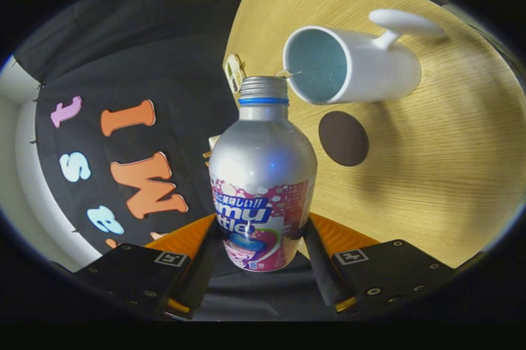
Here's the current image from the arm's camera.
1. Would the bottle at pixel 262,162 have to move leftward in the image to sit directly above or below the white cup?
no
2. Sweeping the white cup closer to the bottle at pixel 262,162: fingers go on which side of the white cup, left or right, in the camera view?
right
